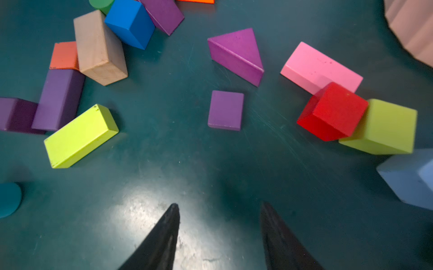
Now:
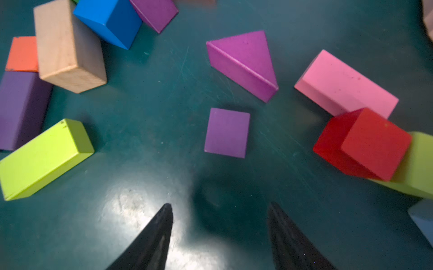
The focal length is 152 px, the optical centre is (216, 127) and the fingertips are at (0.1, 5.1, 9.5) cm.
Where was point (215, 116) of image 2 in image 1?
[216, 97]
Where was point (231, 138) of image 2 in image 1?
[228, 113]
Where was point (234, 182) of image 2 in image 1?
[232, 150]
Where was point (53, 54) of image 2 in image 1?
[89, 53]
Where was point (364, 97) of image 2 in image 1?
[335, 77]
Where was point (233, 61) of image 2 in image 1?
[228, 52]
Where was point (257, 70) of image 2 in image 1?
[247, 57]
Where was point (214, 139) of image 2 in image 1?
[215, 114]
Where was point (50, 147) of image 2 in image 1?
[86, 126]
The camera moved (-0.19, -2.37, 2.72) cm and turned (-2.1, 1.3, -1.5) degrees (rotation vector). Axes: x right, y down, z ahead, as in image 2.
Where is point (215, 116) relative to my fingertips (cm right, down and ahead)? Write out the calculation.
Match in image 1: (216, 97)
Lens distortion: small
With the camera's turn undone = (216, 97) rotated by (2.1, -1.3, 1.5) degrees = (213, 91)
Parallax in y = 91 − 116 = -25 px
Pixels from centre = 91 − 127 = -36 px
Depth = (focal length × move down − pixels from centre × move ahead) / parallax = (152 × (-2.37) − (-36) × 2.72) / (-25) = (-360.24 − (-97.92)) / (-25) = -262.32 / (-25) = 10.5 cm
Right of the camera = (x − centre x) × depth / focal length = (215 − 216) × 10.5 / 152 = -0.1 cm
Down from the camera = (y − centre y) × depth / focal length = (116 − 127) × 10.5 / 152 = -0.8 cm
From the fingertips = (right, down, depth) − fingertips = (-0.1, -0.8, 10.5) − (0.1, 5.1, 9.5) = (-0.2, -5.9, 1.0) cm
Between the fingers? no
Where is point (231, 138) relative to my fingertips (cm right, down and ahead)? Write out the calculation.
Match in image 1: (228, 113)
Lens distortion: small
With the camera's turn undone = (228, 113) rotated by (2.1, -1.3, 1.5) degrees = (225, 108)
Parallax in y = 108 − 138 = -30 px
Pixels from centre = 108 − 127 = -19 px
Depth = (focal length × move down − pixels from centre × move ahead) / parallax = (152 × (-2.37) − (-19) × 2.72) / (-30) = (-360.24 − (-51.68)) / (-30) = -308.56 / (-30) = 10.3 cm
Right of the camera = (x − centre x) × depth / focal length = (231 − 216) × 10.3 / 152 = 1.0 cm
Down from the camera = (y − centre y) × depth / focal length = (138 − 127) × 10.3 / 152 = 0.7 cm
From the fingertips = (right, down, depth) − fingertips = (1.0, 0.7, 10.3) − (0.1, 5.1, 9.5) = (0.9, -4.4, 0.8) cm
Between the fingers? no
